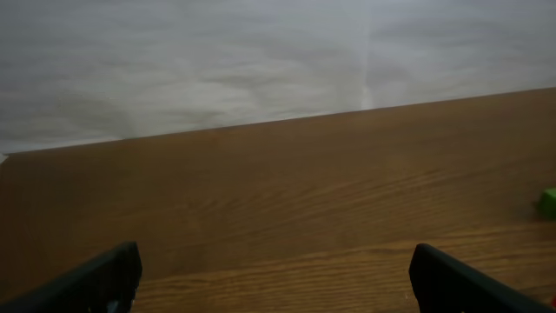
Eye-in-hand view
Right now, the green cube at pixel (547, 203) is 0.402 m from the gripper tips.
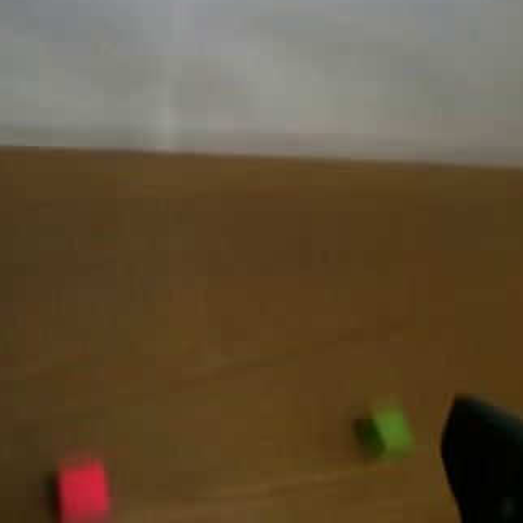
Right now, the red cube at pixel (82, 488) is 0.247 m from the gripper tips.
